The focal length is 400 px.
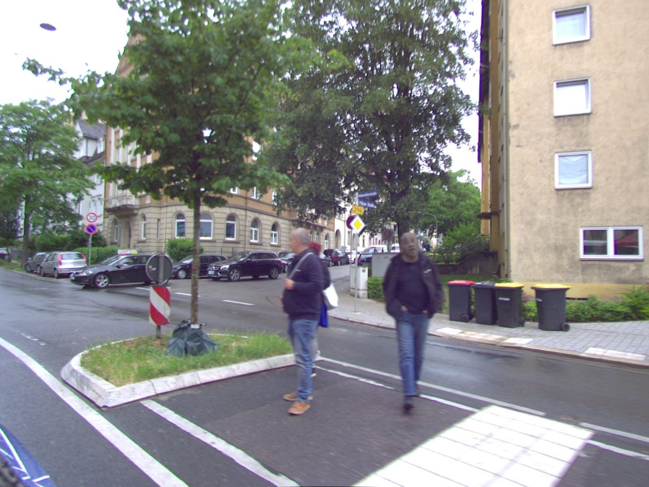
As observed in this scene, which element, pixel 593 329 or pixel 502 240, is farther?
pixel 502 240

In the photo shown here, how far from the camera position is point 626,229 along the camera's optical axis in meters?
14.4

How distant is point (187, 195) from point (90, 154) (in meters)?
46.8

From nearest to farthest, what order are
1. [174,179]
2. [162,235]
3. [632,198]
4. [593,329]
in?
[174,179] → [593,329] → [632,198] → [162,235]

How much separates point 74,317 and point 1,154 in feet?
83.3

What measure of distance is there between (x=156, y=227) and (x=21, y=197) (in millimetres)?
9034

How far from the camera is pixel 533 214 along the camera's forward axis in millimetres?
15375

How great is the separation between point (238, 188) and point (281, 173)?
1.99ft

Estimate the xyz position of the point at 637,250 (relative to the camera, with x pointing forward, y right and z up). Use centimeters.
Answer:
(1569, 1224, -26)

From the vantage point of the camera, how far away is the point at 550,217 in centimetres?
1520

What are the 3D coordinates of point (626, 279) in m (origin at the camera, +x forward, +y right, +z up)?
(14.27, 10.73, -1.25)

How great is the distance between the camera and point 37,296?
1433cm

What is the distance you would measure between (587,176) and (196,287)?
49.8 feet

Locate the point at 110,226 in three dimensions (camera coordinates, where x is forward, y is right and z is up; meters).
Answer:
(37.55, -19.70, 1.56)

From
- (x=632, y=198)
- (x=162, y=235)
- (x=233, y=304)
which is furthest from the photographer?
(x=162, y=235)

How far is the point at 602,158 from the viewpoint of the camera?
1467cm

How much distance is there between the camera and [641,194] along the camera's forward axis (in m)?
14.2

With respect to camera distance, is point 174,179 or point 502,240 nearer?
point 174,179

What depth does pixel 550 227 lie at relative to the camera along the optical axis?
1518 cm

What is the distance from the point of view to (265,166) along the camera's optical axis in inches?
229

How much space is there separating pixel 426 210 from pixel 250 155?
36.5ft

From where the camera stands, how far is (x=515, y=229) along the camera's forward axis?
615 inches

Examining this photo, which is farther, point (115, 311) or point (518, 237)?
point (518, 237)
